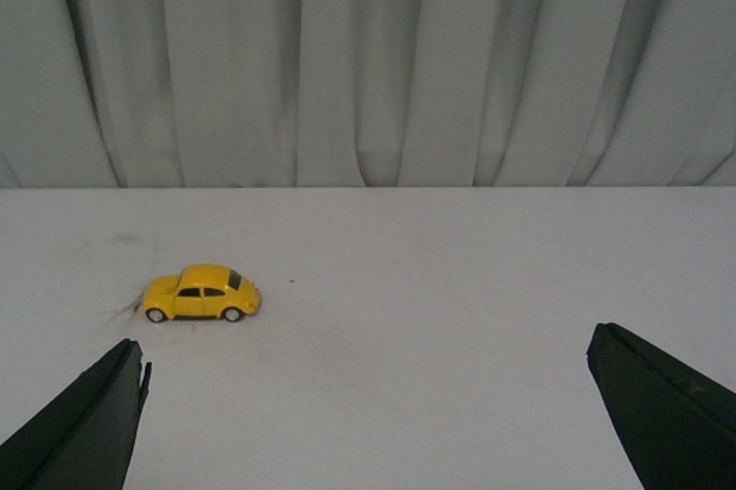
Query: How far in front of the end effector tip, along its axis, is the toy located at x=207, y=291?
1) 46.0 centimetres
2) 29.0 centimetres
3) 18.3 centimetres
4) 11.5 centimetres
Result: 2
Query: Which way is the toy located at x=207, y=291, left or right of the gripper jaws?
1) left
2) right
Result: 1
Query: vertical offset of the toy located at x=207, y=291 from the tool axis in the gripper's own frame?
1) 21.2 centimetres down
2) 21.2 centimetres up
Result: 1
